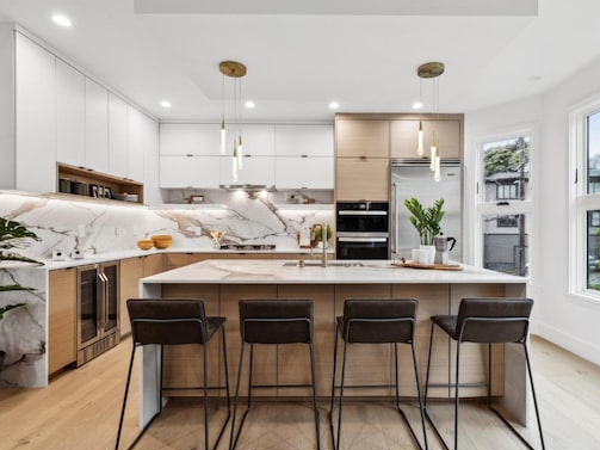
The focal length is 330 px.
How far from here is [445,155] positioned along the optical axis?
4257mm

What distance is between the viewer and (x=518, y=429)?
6.25 feet

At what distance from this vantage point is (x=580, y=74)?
10.1 feet

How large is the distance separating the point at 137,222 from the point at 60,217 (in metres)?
1.26

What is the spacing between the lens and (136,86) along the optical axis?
3.82m

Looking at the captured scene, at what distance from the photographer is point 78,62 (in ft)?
10.9

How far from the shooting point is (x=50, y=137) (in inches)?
122

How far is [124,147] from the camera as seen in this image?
13.6 feet

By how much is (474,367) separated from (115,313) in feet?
11.2

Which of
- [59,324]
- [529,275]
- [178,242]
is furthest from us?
[178,242]

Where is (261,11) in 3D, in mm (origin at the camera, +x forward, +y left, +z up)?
(2112, 227, 1332)

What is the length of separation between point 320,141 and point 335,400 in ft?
11.4

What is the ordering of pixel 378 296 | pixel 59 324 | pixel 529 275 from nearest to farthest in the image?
pixel 378 296
pixel 59 324
pixel 529 275

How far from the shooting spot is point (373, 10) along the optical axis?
2070 mm

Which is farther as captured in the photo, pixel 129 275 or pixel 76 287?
pixel 129 275

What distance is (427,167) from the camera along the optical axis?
4253mm

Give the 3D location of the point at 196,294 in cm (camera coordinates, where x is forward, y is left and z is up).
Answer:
(231, 70, -48)

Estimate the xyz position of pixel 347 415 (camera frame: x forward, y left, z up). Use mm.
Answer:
(2118, -324, -1266)

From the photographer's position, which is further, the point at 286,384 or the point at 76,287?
the point at 76,287

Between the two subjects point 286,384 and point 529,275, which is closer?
point 286,384

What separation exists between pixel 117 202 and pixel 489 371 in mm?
4130

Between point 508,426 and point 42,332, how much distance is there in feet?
11.1

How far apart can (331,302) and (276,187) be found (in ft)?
9.16
